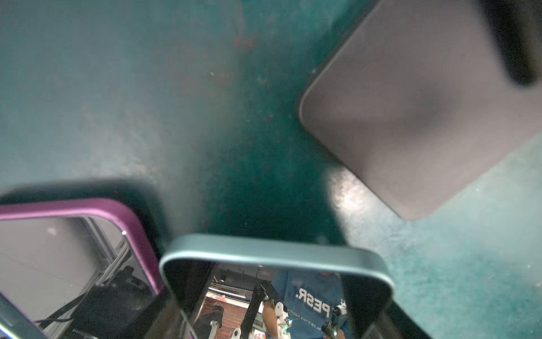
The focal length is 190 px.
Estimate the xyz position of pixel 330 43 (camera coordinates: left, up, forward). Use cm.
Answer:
(-2.1, 3.6, 6.1)

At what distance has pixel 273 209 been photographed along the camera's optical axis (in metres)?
0.084

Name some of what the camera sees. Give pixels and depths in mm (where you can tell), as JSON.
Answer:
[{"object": "purple-edged phone", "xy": [68, 263]}, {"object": "dark grey flat plate", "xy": [410, 118], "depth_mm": 64}, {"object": "glossy teal-edged phone", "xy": [276, 297], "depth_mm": 91}, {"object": "teal-framed phone", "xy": [276, 252]}]

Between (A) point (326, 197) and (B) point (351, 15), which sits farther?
(A) point (326, 197)

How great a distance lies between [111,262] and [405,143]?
125 mm

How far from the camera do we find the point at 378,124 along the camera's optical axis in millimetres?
64

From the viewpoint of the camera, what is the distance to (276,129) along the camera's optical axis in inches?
2.80

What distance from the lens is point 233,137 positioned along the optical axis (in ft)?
0.235

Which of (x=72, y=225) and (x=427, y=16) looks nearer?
(x=427, y=16)

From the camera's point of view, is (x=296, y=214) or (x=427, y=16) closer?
(x=427, y=16)

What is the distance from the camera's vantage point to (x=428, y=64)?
57mm

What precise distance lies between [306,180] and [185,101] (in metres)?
0.054

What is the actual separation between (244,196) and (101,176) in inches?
2.29

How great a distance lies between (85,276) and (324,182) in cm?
11.2

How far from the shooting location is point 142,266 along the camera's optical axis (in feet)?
0.263

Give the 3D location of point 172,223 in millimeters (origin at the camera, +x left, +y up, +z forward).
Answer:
(43, -26, 86)

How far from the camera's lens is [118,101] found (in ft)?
0.216

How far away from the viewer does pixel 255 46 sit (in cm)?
6.1
